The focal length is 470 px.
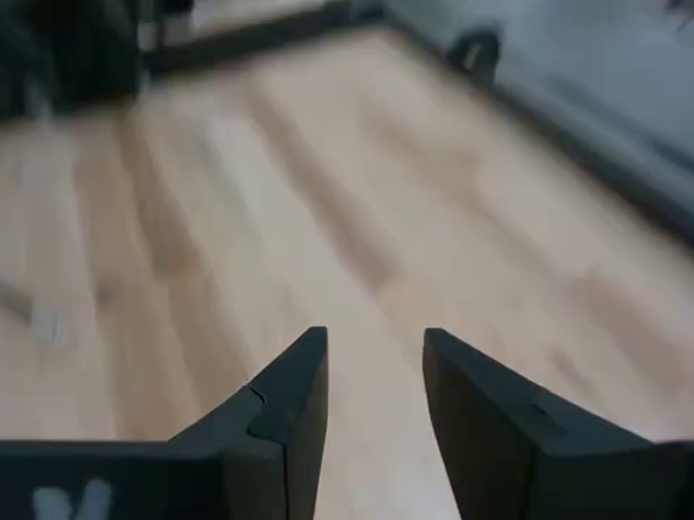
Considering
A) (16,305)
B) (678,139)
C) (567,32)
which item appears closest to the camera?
(16,305)

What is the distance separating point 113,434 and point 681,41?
2947 mm

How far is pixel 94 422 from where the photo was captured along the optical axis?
0.272m

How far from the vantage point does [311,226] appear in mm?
376

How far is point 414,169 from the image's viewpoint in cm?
42.0

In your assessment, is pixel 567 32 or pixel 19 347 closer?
pixel 19 347

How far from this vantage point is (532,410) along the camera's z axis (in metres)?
0.068

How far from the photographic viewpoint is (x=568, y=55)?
7.456ft

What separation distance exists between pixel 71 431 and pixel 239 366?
0.103 metres

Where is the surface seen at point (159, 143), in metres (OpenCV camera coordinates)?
(-0.185, -0.115, 0.457)

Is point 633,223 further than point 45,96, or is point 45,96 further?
point 45,96

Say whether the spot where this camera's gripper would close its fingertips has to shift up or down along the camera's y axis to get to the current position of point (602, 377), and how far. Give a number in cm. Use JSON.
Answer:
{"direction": "down", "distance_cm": 5.2}

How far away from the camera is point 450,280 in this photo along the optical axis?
13.25 inches

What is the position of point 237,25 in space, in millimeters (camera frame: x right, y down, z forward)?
(-140, -301, 595)

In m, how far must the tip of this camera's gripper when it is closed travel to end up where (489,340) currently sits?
0.215

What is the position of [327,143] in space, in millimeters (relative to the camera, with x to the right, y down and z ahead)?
(-19, -111, 448)

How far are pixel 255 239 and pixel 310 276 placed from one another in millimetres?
59

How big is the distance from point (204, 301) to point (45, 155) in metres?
0.265

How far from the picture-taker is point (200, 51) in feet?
1.824

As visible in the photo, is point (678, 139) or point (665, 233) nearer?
point (665, 233)

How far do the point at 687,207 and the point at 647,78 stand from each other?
220.2 cm

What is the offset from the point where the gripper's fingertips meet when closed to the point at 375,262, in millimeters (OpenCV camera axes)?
(14, -17, 241)

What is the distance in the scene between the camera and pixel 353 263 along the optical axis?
35.0cm

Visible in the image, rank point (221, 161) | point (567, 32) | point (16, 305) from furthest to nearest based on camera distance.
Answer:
1. point (567, 32)
2. point (221, 161)
3. point (16, 305)

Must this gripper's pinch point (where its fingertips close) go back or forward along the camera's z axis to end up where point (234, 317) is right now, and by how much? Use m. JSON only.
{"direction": "forward", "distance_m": 0.211}

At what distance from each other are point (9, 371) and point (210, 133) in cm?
27.6

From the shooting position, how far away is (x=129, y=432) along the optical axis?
0.268 m
